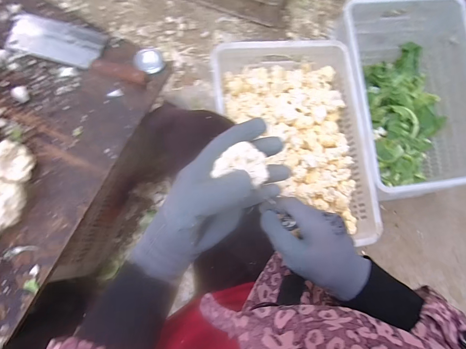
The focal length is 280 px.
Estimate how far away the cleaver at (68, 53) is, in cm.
62.4
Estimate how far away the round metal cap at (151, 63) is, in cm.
64.1
